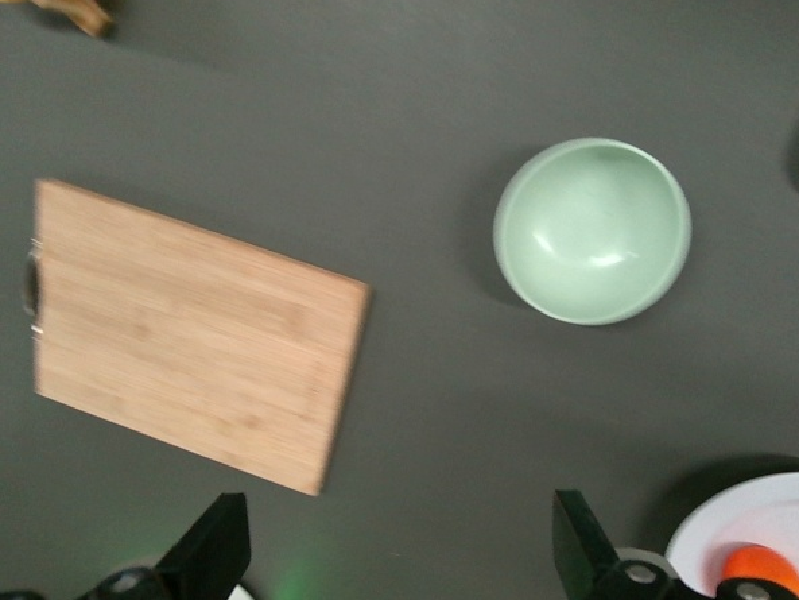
- How much left-right adjustment before the fingers are lined up with the wooden cutting board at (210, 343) (centimeters)?
- left: 21.1 centimeters
- How far would the fingers have to move in a straight line to touch the pale-green bowl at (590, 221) (centimeters)?
- approx. 33.0 centimeters
- From the camera's perspective on the wrist, up or down to point at the wooden cutting board?
- up
- From the fingertips, how far forward (along the gripper axis) is the wooden cutting board (centimeters)?
- approx. 35.0 centimeters
